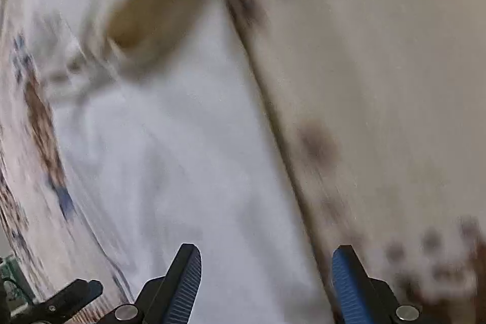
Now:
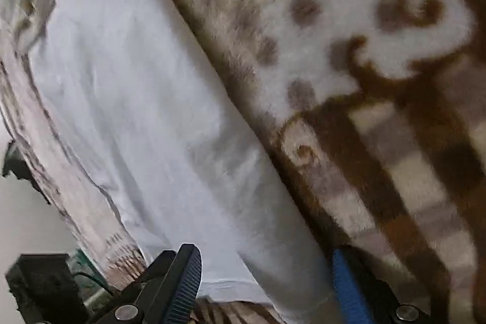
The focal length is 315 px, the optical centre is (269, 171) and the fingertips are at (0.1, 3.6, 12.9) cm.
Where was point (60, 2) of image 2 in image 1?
[129, 94]
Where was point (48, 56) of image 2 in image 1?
[84, 126]
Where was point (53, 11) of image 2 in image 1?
[109, 90]
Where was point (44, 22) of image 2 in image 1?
[90, 91]
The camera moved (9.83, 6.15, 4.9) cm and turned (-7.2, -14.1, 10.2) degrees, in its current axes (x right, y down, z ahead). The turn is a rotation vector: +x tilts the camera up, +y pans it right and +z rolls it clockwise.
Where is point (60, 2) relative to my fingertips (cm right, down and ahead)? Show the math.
Match in image 1: (129, 94)
Lens distortion: too large to triangulate
Depth ≈ 16.7 cm
Right of the camera ≈ -15.3 cm
Down from the camera ≈ -12.3 cm
From the fingertips = (right, down, depth) − fingertips = (-15.3, -12.3, 16.7) − (0.1, 3.6, 12.9) = (-15.4, -15.9, 3.8) cm
If I closed now, would that point be between the fingertips? no
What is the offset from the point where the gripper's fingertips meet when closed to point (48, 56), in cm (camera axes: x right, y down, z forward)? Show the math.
Match in image 1: (84, 126)
Lens distortion: too large to triangulate
Depth ≈ 21.6 cm
Right of the camera ≈ -19.8 cm
Down from the camera ≈ -10.2 cm
From the fingertips = (right, down, depth) − fingertips = (-19.8, -10.2, 21.6) − (0.1, 3.6, 12.9) = (-19.9, -13.8, 8.7) cm
If I closed now, would that point be between the fingertips? no
